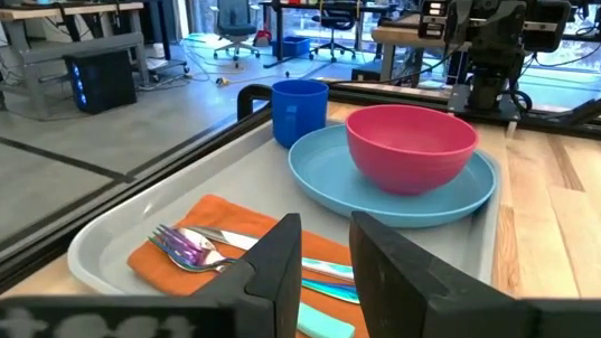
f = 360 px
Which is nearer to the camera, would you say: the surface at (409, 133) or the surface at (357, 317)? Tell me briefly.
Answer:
the surface at (357, 317)
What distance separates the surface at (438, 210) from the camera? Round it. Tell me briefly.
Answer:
About 16 inches from the camera.
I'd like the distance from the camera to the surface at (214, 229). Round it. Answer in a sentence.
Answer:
That's 14 inches.
